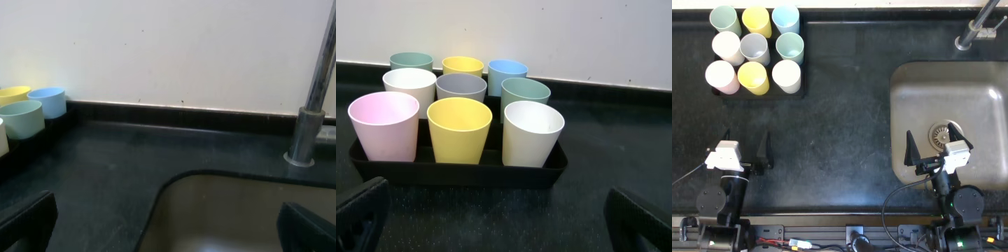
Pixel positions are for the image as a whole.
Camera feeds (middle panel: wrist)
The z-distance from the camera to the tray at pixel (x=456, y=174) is 262mm.
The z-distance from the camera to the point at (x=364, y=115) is 247mm.
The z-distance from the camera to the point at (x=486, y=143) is 344mm.
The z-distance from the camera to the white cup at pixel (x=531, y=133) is 247mm.
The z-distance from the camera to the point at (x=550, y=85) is 500mm.
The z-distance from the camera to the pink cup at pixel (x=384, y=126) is 221mm.
